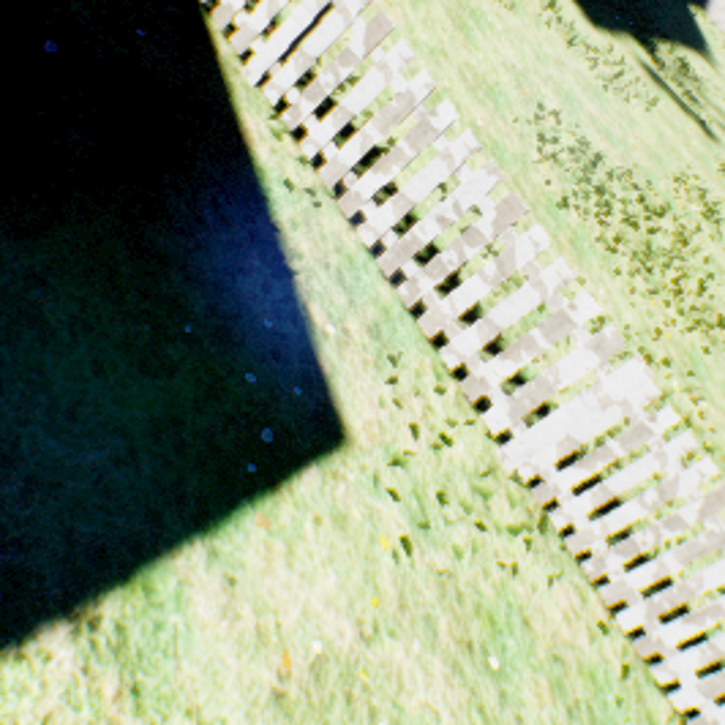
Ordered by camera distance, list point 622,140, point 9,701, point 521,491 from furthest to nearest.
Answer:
point 622,140 → point 521,491 → point 9,701

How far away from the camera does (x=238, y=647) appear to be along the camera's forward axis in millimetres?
4376

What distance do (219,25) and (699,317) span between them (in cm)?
708

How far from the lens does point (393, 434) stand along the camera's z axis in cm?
580

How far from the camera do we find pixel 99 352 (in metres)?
4.64

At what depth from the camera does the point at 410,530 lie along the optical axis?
5.47 meters

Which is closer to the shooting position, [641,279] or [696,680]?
[696,680]

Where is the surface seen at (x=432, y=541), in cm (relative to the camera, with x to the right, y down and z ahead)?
(45, 101, 555)

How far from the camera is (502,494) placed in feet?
20.5

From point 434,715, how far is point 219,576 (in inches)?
54.5

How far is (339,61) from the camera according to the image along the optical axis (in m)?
6.27

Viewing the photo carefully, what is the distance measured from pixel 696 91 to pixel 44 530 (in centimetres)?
1927

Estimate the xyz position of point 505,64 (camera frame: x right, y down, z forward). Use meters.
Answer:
(1.95, -4.06, 11.17)

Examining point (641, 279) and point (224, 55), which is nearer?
point (224, 55)

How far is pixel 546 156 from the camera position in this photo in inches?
401

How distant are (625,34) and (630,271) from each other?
33.1 ft

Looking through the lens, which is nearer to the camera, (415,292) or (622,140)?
(415,292)

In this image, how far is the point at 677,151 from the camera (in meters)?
14.8

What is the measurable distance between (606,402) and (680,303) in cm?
521

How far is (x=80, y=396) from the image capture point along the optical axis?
4.45 metres

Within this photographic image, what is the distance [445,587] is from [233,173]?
9.92 ft

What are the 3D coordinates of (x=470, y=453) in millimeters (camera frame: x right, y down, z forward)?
(772, 579, 6230)

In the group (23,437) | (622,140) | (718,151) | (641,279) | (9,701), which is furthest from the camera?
(718,151)
